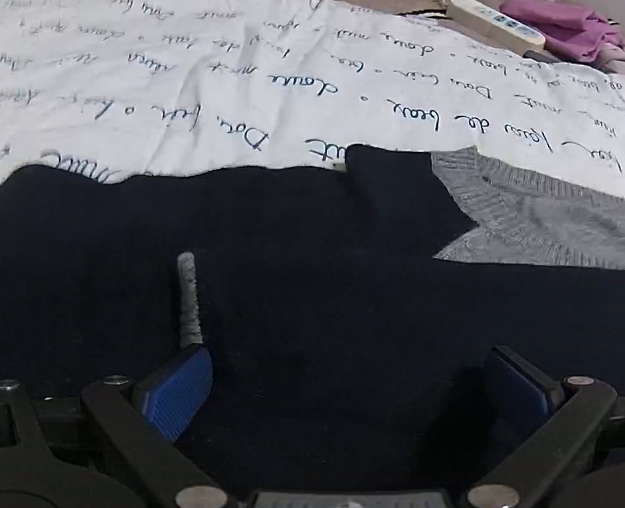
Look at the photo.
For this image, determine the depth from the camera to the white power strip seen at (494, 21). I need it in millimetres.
686 mm, roughly.
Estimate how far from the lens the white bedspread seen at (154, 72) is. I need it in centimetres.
Approximately 31.0 cm.
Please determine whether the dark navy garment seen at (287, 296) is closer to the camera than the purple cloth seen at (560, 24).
yep
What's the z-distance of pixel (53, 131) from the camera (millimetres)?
Roughly 243 mm.
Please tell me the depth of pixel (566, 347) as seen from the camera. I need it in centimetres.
16.9 cm or so.
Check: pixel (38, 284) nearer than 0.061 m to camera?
nope
